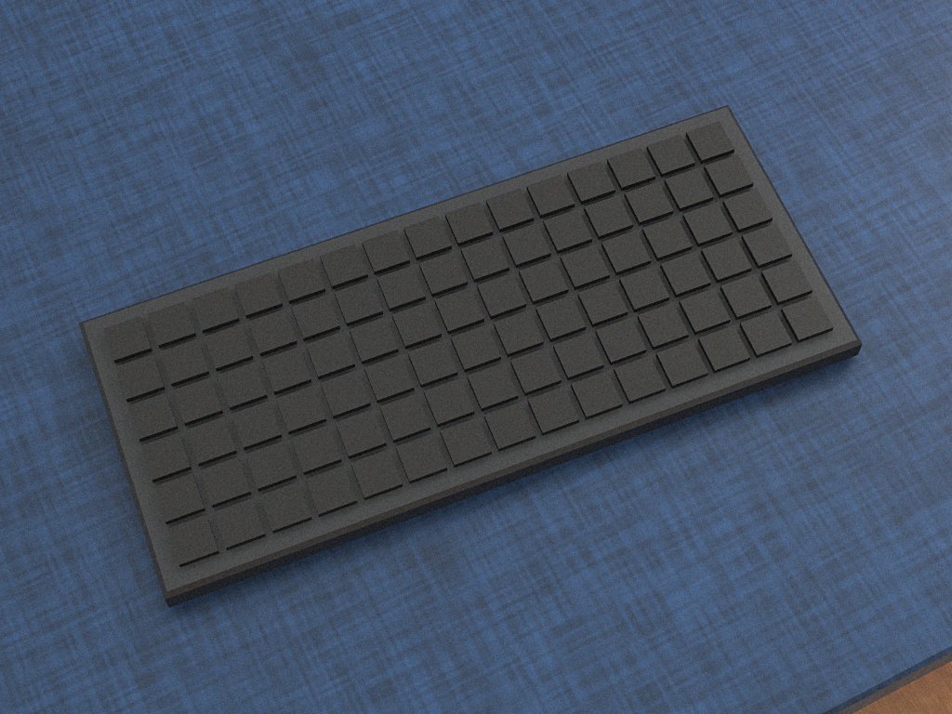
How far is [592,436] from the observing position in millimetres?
636

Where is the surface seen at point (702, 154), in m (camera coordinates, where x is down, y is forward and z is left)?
(-0.089, 0.693, -0.099)

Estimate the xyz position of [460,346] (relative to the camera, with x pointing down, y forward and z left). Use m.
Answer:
(-0.004, 0.652, 0.006)

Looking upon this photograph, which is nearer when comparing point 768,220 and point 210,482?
point 210,482

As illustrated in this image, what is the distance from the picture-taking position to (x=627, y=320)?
2.154 feet

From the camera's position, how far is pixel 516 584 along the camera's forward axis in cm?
62.4

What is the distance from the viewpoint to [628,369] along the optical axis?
25.44 inches

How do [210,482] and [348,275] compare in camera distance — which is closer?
[210,482]

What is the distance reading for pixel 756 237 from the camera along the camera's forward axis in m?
0.673

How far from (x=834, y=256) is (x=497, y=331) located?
0.507ft

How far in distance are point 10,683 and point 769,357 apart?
0.328 metres

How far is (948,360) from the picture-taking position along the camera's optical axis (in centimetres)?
66.5

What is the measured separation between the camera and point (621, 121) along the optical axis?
2.368 feet

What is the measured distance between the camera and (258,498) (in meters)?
0.626

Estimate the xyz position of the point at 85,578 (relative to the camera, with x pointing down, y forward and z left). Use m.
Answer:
(0.088, 0.627, 0.155)

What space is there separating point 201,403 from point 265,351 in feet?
0.112

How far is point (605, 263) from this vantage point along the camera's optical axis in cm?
67.2

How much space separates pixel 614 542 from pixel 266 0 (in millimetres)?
315

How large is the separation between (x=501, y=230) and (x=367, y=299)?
0.217 ft

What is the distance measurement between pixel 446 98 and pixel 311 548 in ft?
0.748
